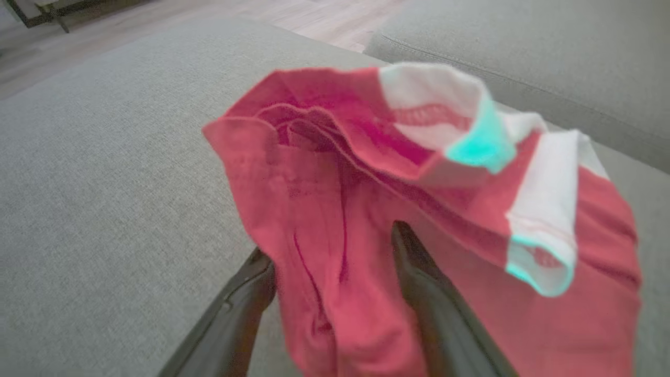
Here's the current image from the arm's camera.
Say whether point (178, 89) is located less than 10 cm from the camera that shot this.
No
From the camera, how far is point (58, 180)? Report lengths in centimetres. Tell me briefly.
Measured from the camera, point (58, 180) is 19 cm away.
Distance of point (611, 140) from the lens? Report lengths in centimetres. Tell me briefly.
In camera coordinates, point (611, 140) has a depth of 32 cm.
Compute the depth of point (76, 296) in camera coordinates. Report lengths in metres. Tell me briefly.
Point (76, 296) lies at roughly 0.14 m from the camera.
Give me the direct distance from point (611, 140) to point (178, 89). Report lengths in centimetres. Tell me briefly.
Point (611, 140) and point (178, 89) are 52 cm apart.
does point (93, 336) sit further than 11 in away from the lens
No
